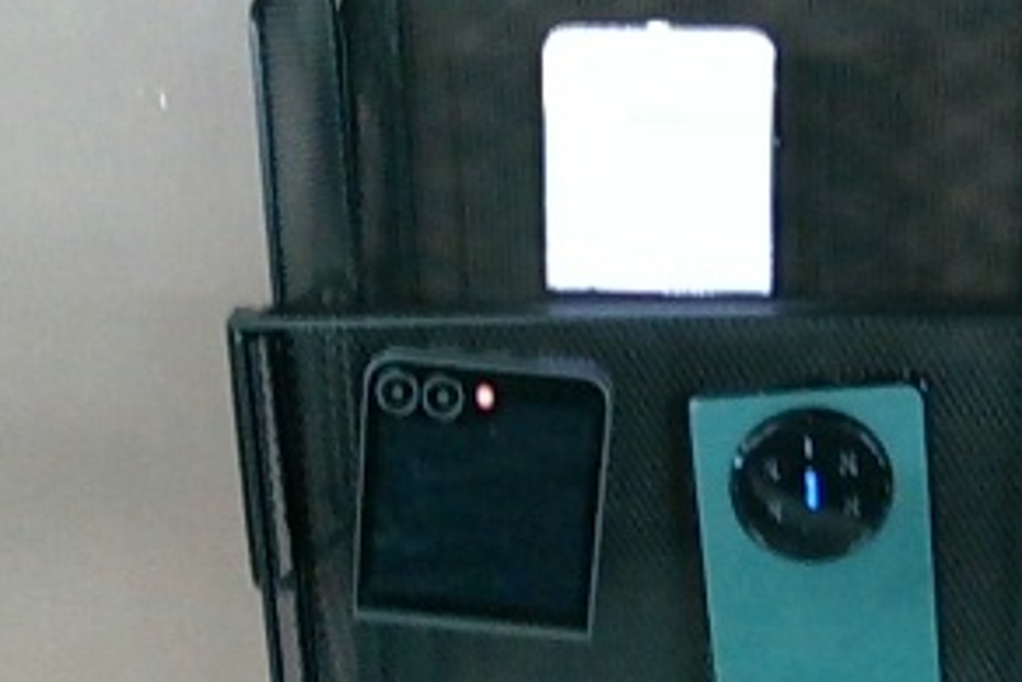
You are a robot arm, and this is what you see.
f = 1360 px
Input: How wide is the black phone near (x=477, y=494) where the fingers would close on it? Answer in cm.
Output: Around 7 cm.
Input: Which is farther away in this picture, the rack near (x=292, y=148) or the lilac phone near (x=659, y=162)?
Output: The lilac phone.
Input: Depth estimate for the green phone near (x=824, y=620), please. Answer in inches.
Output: Around 16 in.
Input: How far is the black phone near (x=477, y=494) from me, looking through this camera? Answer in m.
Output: Around 0.40 m.
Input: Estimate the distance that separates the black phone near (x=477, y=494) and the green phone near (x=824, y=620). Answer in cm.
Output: Around 11 cm.
